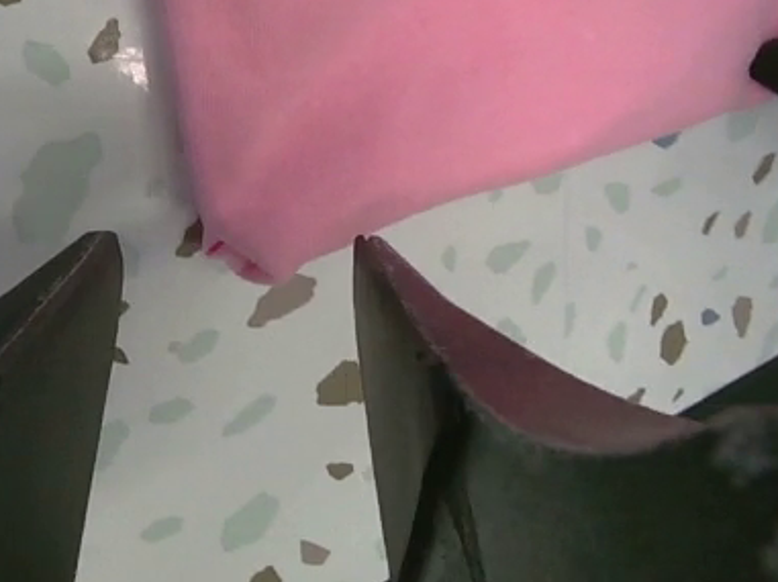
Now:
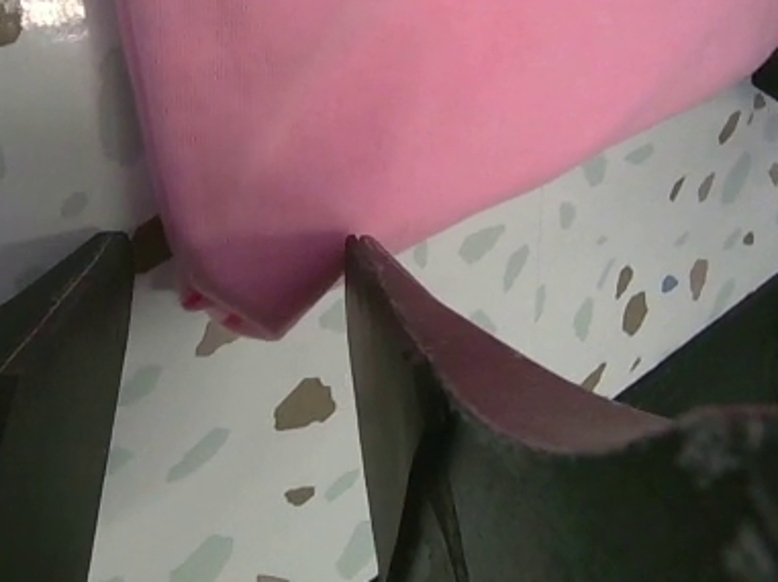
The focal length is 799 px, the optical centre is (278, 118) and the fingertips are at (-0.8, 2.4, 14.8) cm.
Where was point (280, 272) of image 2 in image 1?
[292, 245]
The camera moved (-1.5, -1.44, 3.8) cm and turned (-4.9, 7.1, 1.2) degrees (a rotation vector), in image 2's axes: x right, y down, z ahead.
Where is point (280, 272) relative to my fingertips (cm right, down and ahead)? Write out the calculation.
In image 1: (292, 245)
Lens distortion: small
With the camera's turn undone = (292, 245) rotated by (4.9, -7.1, -1.2) degrees = (195, 177)
Parallax in y = 177 - 272 = -95 px
Pixels from centre = 177 - 118 = 59 px
Depth = (focal length * move down - pixels from centre * move ahead) / parallax = (799 * (-1.44) - 59 * 3.8) / (-95) = (-1150.56 - 224.2) / (-95) = -1374.76 / (-95) = 14.5 cm
Right of the camera = (x - centre x) * depth / focal length = (280 - 278) * 14.5 / 799 = 0.0 cm
Down from the camera = (y - centre y) * depth / focal length = (272 - 118) * 14.5 / 799 = 2.8 cm
From the fingertips = (right, down, depth) - fingertips = (0.0, 2.8, 14.5) - (-0.8, 2.4, 14.8) = (0.8, 0.4, -0.3) cm
Between the fingers? yes
